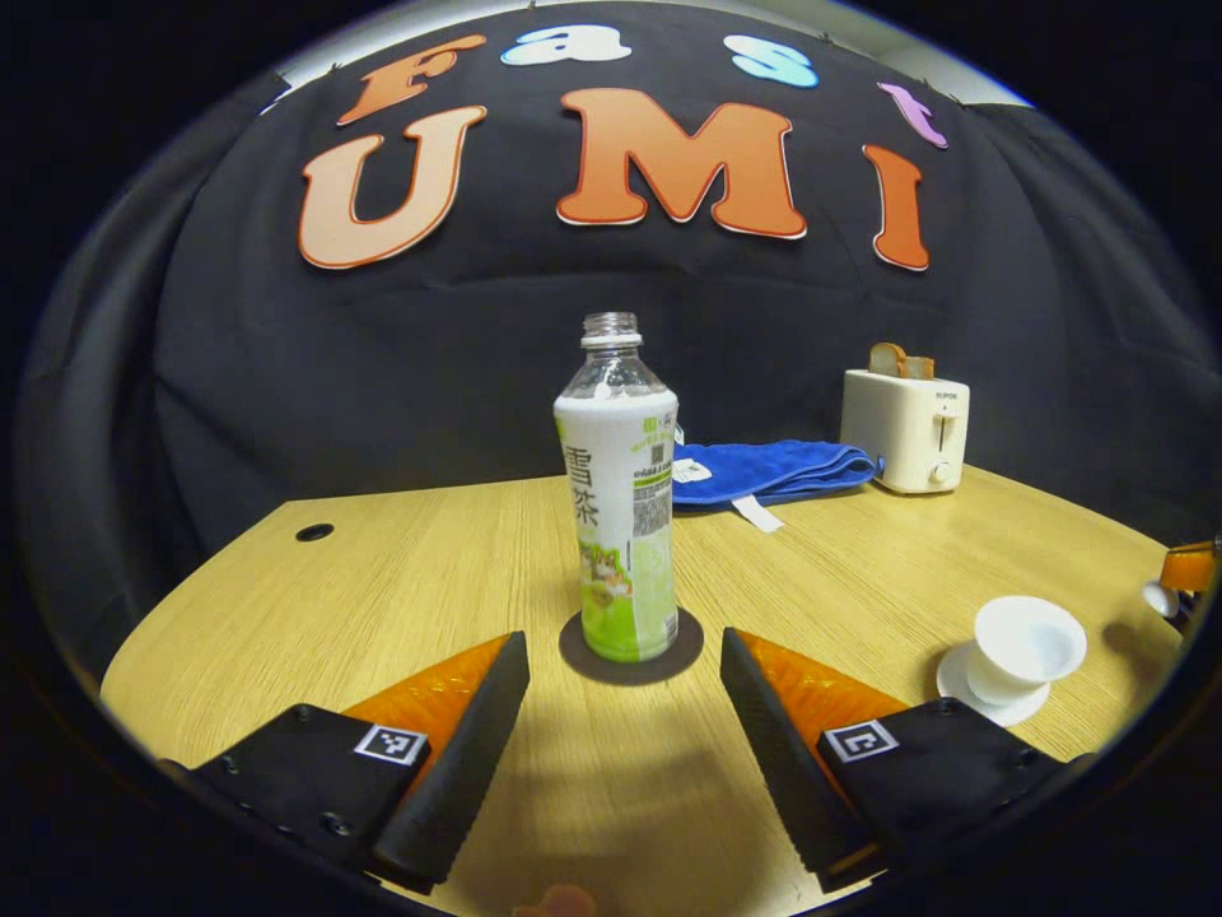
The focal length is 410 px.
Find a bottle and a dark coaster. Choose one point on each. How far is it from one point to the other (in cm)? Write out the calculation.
Bottle: pixel (612, 405), depth: about 17.3 cm
Dark coaster: pixel (618, 673), depth: about 21.6 cm
Gap in the image plane: about 17.0 cm
Depth gap = 21.6 - 17.3 = 4.3 cm
Total distance = sqrt(gap in the image plane^2 + depth gap^2) = sqrt(17.0^2 + 4.3^2) = 17.5 cm
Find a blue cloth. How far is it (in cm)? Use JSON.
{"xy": [793, 469], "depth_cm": 49.6}
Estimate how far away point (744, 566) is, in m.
0.34
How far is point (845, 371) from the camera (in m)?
0.65
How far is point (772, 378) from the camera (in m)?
0.63
